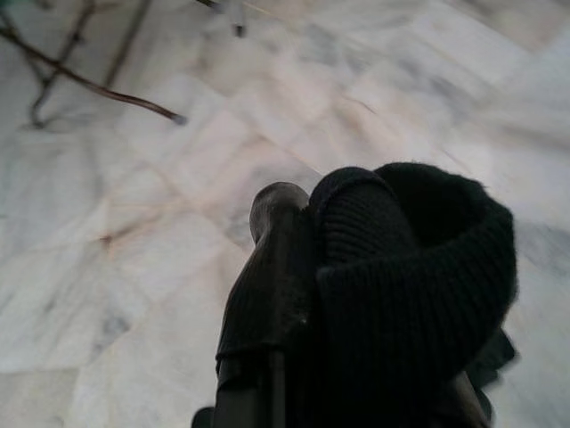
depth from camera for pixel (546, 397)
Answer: 54.1 centimeters
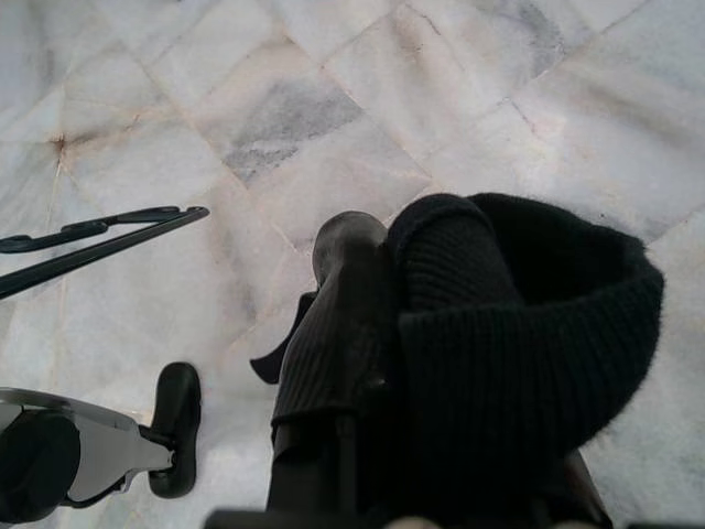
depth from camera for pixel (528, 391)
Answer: 7.0 centimeters
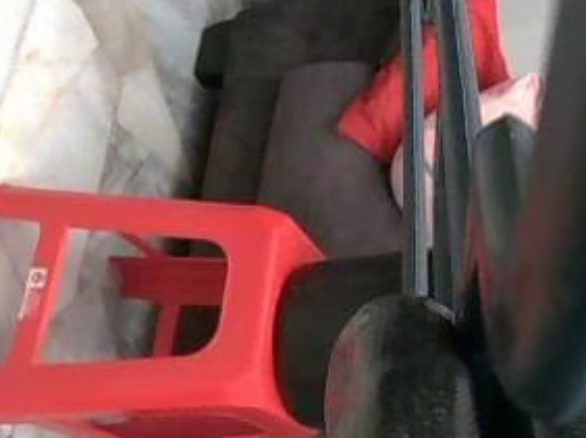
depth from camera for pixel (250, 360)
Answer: 90.0 centimeters
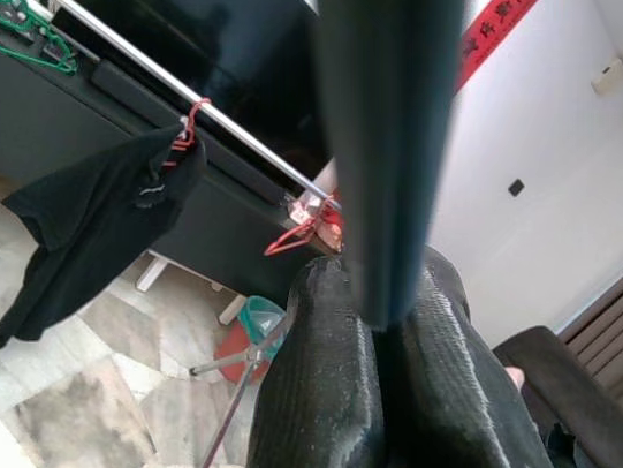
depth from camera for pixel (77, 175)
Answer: 88.6 centimeters
